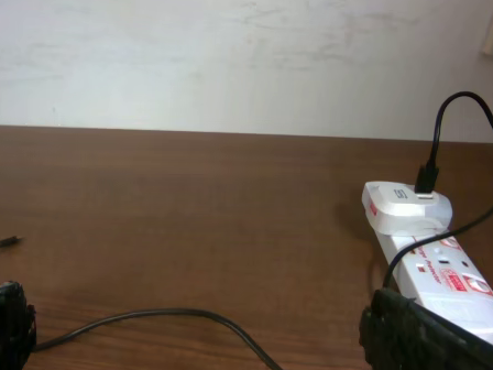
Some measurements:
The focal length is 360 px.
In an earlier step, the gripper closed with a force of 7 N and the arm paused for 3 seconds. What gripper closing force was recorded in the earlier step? The recorded gripper closing force was 7 N.
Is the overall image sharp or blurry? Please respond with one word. Blurry
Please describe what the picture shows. The picture shows a white power strip with a white adapter and a black cable plugged into it, on a brown surface before a pale wall, with another black cable and dark gripper parts in the foreground.
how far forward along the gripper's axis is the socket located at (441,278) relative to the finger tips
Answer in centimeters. 15.8
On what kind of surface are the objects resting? The objects are resting on a brown surface that looks like wood.
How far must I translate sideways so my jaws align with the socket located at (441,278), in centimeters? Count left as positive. -19.8
